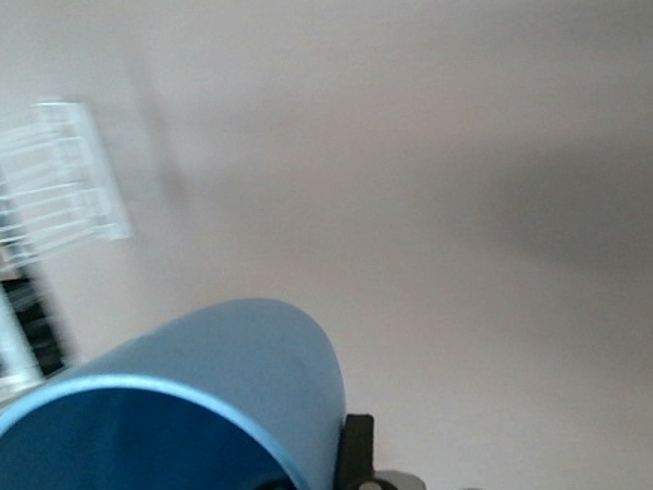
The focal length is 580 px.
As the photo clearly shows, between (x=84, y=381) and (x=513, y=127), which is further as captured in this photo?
(x=513, y=127)

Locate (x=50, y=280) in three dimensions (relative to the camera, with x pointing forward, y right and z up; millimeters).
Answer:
(1583, -723, -91)

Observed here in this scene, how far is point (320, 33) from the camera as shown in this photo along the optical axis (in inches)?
18.70

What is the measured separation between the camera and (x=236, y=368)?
0.128 m

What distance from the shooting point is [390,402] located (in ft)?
2.036

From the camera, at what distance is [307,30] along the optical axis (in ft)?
1.593

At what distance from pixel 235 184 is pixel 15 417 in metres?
0.559

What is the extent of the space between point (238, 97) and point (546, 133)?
34.3cm

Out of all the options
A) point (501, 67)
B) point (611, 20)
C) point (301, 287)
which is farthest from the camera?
point (301, 287)

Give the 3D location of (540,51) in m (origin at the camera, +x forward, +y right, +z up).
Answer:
(0.341, 0.131, 0.119)

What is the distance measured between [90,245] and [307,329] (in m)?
1.119

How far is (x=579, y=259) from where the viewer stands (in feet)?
1.243

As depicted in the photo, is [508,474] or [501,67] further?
[508,474]

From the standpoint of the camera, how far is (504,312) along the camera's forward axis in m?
0.448

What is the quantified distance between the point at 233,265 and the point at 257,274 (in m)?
0.053

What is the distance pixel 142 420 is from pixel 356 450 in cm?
7.2

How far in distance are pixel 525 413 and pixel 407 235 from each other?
18.0 centimetres

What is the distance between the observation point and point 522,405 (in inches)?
18.71

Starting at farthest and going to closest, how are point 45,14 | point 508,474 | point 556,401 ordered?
point 45,14
point 508,474
point 556,401

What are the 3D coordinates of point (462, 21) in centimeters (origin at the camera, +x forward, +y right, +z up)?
(37.3, 9.0, 14.8)

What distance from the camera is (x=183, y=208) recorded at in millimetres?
807

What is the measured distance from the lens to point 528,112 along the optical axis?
0.365m

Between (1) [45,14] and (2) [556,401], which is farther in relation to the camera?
(1) [45,14]
